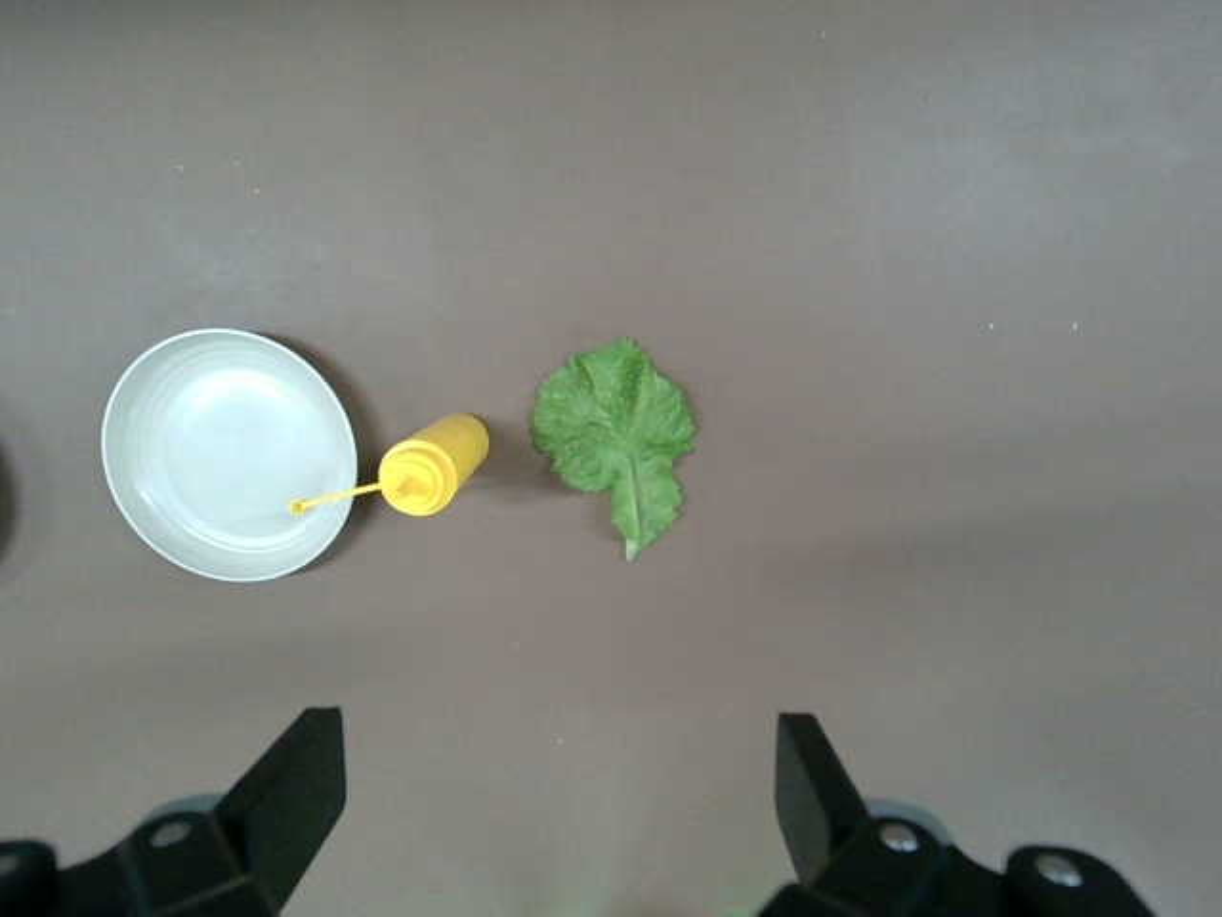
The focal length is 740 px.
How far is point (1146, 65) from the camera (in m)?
0.530
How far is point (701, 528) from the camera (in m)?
0.598
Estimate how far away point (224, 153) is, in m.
0.546
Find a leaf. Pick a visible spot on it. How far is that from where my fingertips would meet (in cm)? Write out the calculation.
Where the fingertips would meet: pixel (567, 731), depth ≈ 16.4 cm
Leaf: pixel (613, 425), depth ≈ 56.7 cm
Forward = object depth - fingertip depth = 56.7 - 16.4 = 40.3 cm
Right of the fingertips ≈ 0.9 cm
Down from the fingertips ≈ -8.8 cm
Distance = sqrt(forward^2 + right^2 + down^2) = sqrt(40.3^2 + 0.9^2 + (-8.8)^2) = 41.3 cm
